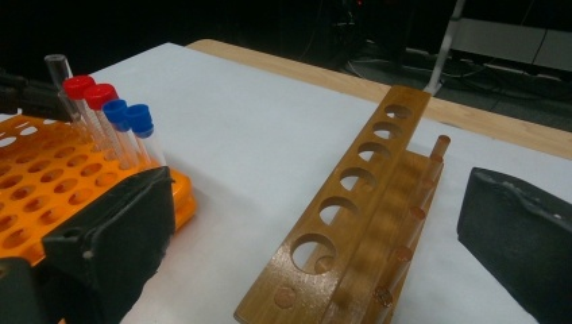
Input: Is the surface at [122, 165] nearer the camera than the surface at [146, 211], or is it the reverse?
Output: surface at [146, 211]
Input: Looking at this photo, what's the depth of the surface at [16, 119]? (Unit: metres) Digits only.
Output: 0.315
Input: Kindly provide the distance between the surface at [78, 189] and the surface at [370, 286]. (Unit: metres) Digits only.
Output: 0.238
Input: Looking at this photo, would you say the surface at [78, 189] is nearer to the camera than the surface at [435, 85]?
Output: Yes
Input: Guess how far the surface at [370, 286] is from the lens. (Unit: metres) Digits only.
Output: 0.204
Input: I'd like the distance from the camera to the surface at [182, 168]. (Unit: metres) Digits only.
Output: 0.323
